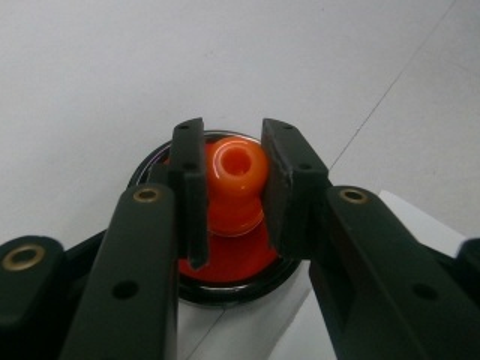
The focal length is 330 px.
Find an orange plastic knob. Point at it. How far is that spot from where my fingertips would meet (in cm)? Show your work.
Where the fingertips would meet: at (224, 166), depth: about 10.8 cm
Orange plastic knob: at (237, 161), depth: about 9.8 cm
Ahead = object depth - fingertip depth = 9.8 - 10.8 = -1.0 cm
Right of the fingertips: about 0.4 cm
Down from the fingertips: about -0.1 cm
Total distance = sqrt(ahead^2 + right^2 + down^2) = sqrt((-1.0)^2 + 0.4^2 + (-0.1)^2) = 1.1 cm
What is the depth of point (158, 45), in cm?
17.8
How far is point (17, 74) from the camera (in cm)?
16.4
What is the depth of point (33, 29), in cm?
18.1
